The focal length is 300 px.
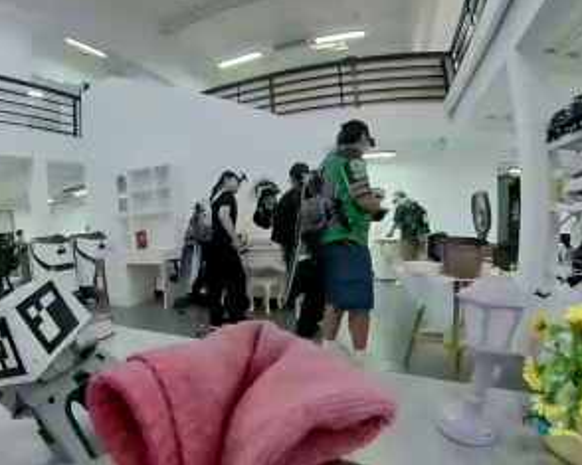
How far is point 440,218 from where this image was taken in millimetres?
4814

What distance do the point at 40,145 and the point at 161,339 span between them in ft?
15.182

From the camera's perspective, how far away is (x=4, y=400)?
16.2 centimetres

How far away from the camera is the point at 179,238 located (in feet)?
12.072

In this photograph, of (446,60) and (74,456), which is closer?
(74,456)

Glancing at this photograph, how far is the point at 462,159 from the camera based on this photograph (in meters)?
4.794

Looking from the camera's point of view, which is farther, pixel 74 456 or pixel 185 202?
pixel 185 202

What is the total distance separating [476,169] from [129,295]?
5566 millimetres

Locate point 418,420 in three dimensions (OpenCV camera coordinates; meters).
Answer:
(0.176, 0.230, 0.334)

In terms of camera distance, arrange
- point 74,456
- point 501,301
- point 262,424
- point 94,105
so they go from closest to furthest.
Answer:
point 262,424 < point 74,456 < point 501,301 < point 94,105

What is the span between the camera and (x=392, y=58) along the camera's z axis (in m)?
4.568

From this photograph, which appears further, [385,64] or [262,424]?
[385,64]

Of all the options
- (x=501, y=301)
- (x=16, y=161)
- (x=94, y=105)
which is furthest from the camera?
(x=94, y=105)

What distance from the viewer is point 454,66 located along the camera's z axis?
4270 millimetres

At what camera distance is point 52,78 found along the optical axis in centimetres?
369.5

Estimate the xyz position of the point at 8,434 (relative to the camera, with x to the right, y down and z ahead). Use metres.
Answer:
(-0.331, 0.231, 0.201)

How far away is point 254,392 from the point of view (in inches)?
3.11

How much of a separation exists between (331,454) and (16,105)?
521.2 centimetres

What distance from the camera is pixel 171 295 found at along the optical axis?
3.433 m

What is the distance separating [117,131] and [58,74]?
1603 mm

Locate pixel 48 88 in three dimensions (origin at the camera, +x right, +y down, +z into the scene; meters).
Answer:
(-3.500, -2.436, 3.558)

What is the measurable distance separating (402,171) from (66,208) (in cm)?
556.1

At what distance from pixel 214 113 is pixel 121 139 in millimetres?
1480
